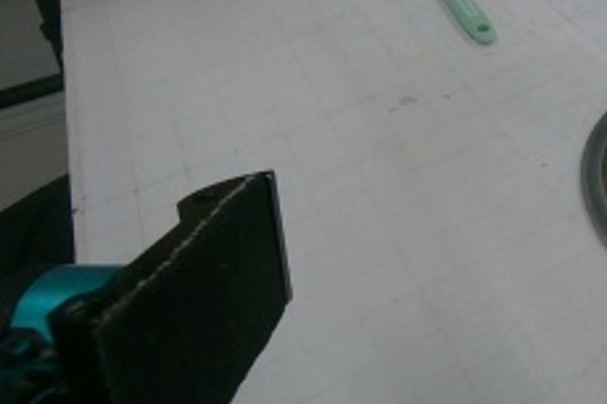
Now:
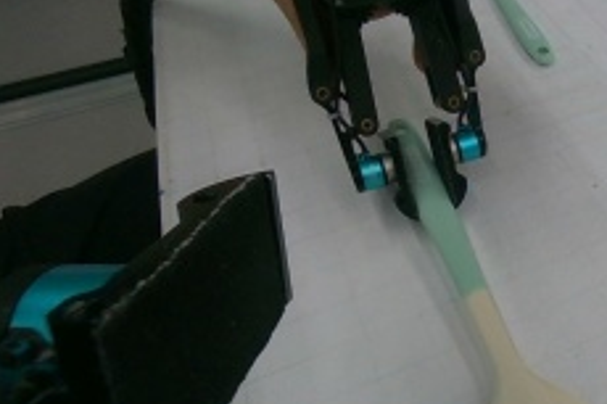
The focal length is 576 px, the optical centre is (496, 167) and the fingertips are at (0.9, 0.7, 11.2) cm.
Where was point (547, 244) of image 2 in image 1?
[496, 231]
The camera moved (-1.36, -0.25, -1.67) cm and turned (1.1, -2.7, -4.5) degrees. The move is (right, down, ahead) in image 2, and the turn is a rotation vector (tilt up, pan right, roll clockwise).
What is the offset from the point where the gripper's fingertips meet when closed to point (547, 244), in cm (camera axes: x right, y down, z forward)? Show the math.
Same point in image 1: (496, 231)
Lens distortion: small
Corrected for the turn = (496, 231) rotated by (-1.1, 2.7, 4.5) degrees = (518, 243)
Disparity in x = 518 - 547 = -29 px
Pixels from centre = 518 - 496 = 22 px
Depth = (focal length * move right - pixels from centre * move ahead) / disparity = (576 * (-1.36) - 22 * (-1.67)) / (-29) = (-783.36 - (-36.74)) / (-29) = -746.62 / (-29) = 25.7 cm
Right of the camera = (x - centre x) * depth / focal length = (547 - 496) * 25.7 / 576 = 2.3 cm
Down from the camera = (y - centre y) * depth / focal length = (244 - 167) * 25.7 / 576 = 3.4 cm
Offset = (right, down, depth) - fingertips = (2.3, 3.4, 25.7) - (0.9, 0.7, 11.2) = (1.4, 2.7, 14.5) cm
Is that point where the fingertips would close? no
